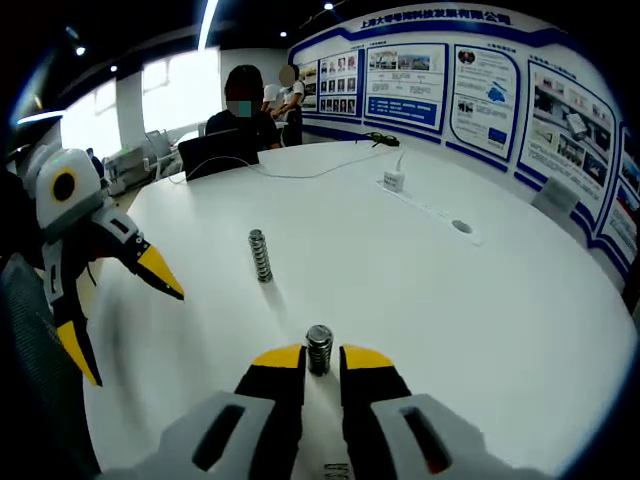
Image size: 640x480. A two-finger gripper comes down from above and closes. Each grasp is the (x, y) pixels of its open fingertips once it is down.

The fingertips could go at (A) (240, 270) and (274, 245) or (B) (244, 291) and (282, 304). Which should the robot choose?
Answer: A

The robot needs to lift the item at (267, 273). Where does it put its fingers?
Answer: [[242, 255], [281, 259]]

